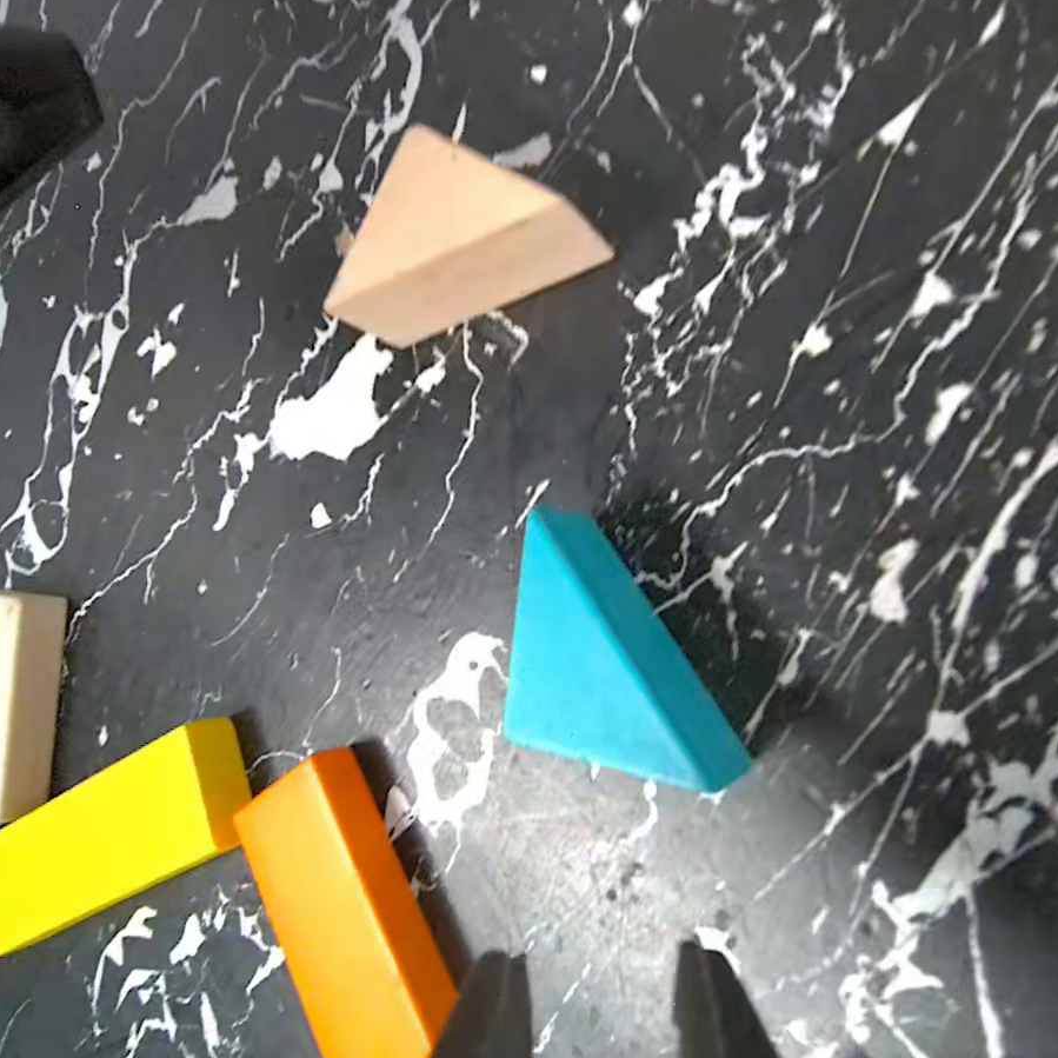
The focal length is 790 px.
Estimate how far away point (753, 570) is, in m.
0.158
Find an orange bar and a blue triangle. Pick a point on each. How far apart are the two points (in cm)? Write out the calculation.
Orange bar: pixel (367, 969), depth: about 17.0 cm
Blue triangle: pixel (610, 699), depth: about 13.3 cm
Gap in the image plane: about 8.0 cm
Depth gap = 17.0 - 13.3 = 3.7 cm
Distance = sqrt(gap in the image plane^2 + depth gap^2) = sqrt(8.0^2 + 3.7^2) = 8.8 cm
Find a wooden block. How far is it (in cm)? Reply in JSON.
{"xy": [468, 233], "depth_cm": 15.6}
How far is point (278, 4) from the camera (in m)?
0.221
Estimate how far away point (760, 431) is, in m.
0.160
